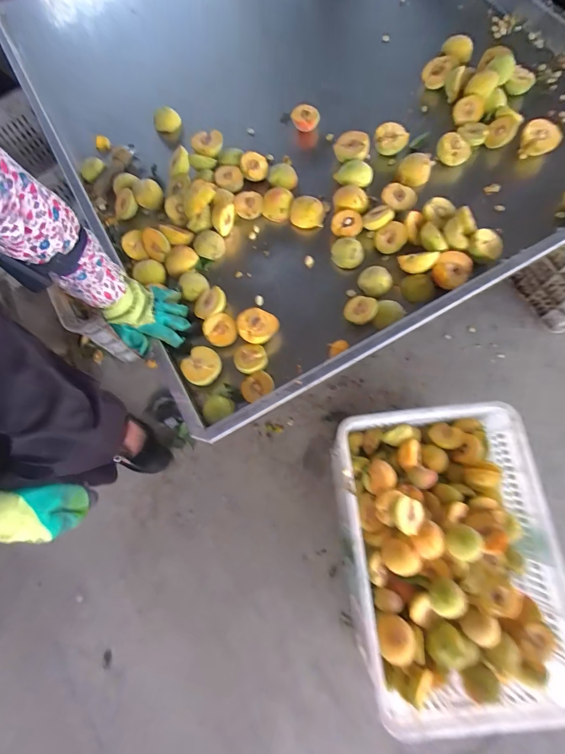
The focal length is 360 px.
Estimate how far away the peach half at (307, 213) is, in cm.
70.3
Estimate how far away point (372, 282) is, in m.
0.642
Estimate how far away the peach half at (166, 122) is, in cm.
82.0
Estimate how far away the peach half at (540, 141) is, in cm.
71.9
